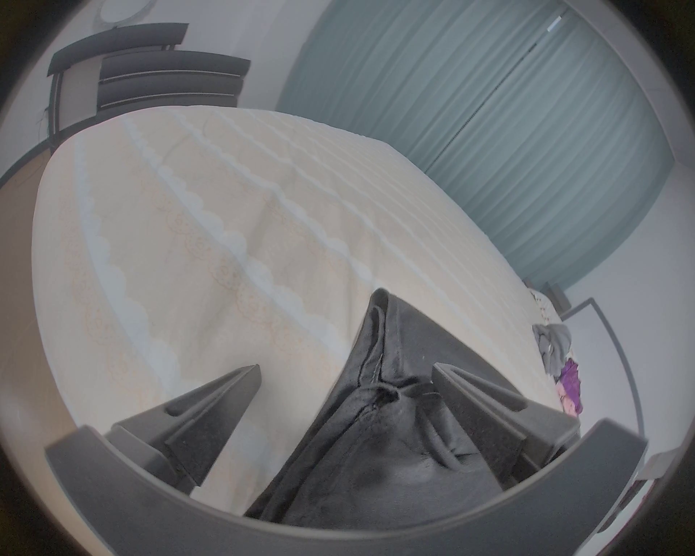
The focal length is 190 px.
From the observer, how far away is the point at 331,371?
110 mm

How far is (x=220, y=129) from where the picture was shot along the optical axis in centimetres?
20.0

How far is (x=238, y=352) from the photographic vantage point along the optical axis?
88 mm

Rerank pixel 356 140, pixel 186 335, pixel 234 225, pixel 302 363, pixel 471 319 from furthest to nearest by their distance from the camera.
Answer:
pixel 356 140
pixel 471 319
pixel 234 225
pixel 302 363
pixel 186 335

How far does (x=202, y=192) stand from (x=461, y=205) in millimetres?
1638

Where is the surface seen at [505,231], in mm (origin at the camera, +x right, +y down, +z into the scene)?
(1297, -384, 1222)

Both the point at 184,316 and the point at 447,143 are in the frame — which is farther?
the point at 447,143

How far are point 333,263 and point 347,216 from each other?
0.084 m

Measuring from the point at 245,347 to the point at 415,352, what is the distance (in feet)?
0.387

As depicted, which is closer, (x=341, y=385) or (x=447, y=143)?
(x=341, y=385)

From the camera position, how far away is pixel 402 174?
588 mm

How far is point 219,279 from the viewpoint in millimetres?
102

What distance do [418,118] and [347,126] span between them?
601 millimetres

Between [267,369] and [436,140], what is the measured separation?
1653mm

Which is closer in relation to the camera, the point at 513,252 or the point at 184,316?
the point at 184,316

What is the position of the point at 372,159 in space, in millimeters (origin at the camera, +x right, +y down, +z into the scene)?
(76, -352, 494)

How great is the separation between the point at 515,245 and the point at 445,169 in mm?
862

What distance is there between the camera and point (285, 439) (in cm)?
7.6

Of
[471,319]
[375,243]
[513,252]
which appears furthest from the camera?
[513,252]

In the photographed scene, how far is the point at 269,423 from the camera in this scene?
7.7cm

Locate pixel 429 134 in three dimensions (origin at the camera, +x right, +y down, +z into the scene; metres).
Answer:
(0.621, -1.080, 1.118)

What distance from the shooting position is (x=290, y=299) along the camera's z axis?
123 millimetres

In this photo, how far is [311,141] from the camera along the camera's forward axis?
13.18 inches
